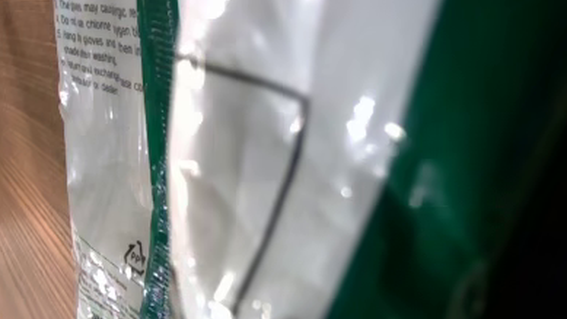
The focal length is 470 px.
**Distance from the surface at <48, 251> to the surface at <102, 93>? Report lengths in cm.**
15.4 centimetres

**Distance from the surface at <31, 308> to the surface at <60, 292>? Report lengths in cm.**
10.5 centimetres

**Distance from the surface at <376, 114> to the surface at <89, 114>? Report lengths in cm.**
9.0 centimetres

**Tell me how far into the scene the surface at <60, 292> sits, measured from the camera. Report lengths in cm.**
22.5 centimetres

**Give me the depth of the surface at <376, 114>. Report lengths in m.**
0.050 metres

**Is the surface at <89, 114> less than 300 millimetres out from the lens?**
Yes

